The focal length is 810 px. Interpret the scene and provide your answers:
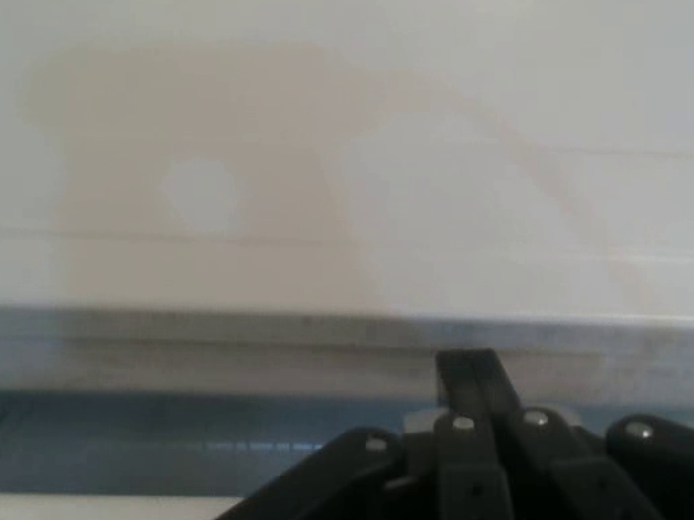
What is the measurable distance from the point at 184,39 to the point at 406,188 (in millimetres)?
85

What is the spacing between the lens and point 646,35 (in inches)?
10.44

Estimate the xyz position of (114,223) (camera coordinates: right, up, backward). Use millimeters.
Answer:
(-61, 10, -212)

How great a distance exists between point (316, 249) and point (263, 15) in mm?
88

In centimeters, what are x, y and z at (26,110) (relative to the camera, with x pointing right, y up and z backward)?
(-9.1, 4.3, -22.9)

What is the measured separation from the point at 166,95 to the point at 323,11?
5.9cm

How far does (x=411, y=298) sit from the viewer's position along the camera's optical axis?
20.7 cm

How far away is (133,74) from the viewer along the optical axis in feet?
0.785

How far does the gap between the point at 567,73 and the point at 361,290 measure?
10.3cm

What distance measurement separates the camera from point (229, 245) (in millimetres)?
211

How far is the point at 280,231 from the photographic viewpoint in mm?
215

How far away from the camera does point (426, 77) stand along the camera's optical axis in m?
0.248

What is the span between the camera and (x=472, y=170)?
23.1 centimetres

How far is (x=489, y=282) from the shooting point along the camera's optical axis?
0.212 meters

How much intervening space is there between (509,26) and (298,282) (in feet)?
0.382

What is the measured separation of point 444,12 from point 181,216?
11.2 centimetres

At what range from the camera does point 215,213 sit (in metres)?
0.216

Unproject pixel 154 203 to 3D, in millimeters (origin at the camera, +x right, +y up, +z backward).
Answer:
(-52, 15, -216)
